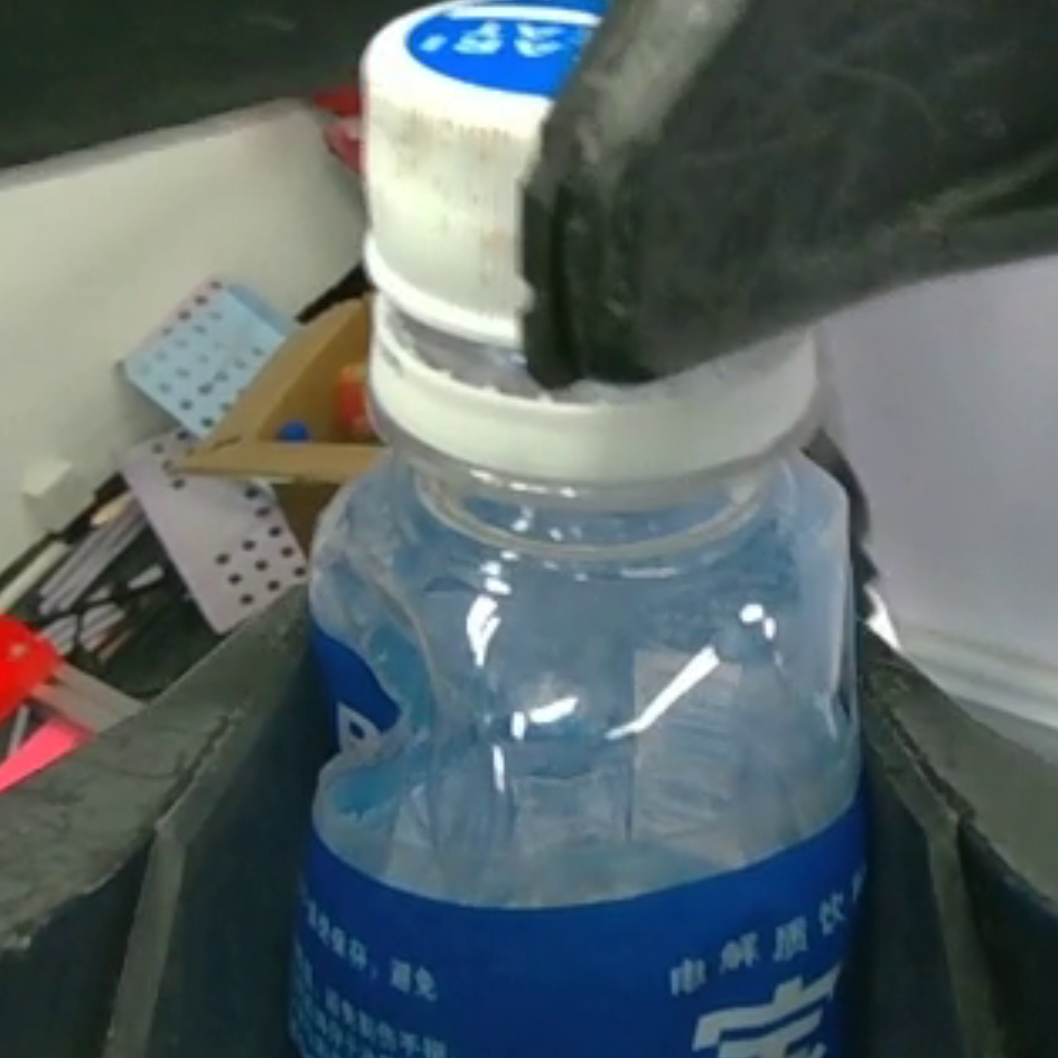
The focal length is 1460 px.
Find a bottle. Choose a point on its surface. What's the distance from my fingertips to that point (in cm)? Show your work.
Where the fingertips would meet: at (567, 624), depth ~ 14.9 cm
Bottle: at (582, 881), depth ~ 9.7 cm
Ahead = object depth - fingertip depth = 9.7 - 14.9 = -5.2 cm
Right of the fingertips ~ 0.2 cm
Down from the fingertips ~ 1.1 cm
Distance = sqrt(ahead**2 + right**2 + down**2) = sqrt((-5.2)**2 + 0.2**2 + 1.1**2) = 5.3 cm
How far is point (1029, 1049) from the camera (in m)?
0.071
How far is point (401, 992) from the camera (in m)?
0.101
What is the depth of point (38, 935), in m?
0.066
